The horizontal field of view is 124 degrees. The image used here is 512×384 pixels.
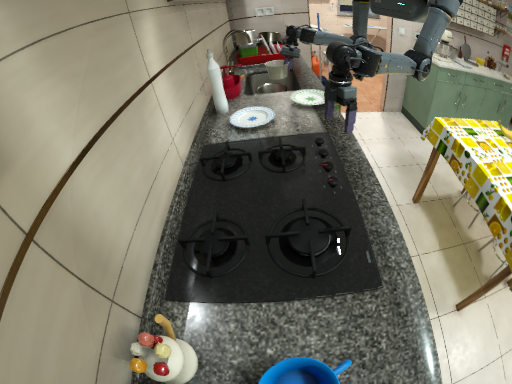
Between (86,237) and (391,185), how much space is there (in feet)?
6.81

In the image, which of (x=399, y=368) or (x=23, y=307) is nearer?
(x=23, y=307)

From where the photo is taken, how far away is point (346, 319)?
41.1 cm

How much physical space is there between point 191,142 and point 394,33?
2.64m

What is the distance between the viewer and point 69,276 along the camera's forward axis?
0.26 metres

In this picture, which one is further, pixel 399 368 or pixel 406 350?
pixel 406 350

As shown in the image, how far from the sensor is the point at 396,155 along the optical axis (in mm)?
2058

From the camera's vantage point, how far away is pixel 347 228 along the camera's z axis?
51.3 cm

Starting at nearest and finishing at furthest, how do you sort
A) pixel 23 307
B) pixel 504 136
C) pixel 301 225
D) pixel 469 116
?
pixel 23 307, pixel 301 225, pixel 504 136, pixel 469 116

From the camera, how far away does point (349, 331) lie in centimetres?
39.2

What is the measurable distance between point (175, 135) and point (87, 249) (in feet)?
1.64

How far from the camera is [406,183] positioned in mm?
1790

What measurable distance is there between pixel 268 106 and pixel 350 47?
2.083 ft

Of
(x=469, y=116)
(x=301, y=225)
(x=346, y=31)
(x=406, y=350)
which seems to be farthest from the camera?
(x=346, y=31)

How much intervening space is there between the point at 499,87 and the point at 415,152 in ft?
5.47

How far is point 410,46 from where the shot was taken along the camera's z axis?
2000 mm

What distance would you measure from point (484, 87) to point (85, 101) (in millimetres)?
3430

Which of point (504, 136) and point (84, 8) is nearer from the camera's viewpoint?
point (84, 8)

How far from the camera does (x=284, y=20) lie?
1.97m

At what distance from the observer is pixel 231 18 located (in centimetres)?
196.0

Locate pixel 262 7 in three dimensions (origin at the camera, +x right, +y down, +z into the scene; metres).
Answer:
(0.065, -1.856, 1.875)

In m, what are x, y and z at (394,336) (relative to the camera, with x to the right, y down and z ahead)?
(0.282, 0.294, 0.360)

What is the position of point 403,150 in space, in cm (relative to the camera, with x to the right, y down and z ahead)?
(152.9, -43.0, 209.8)
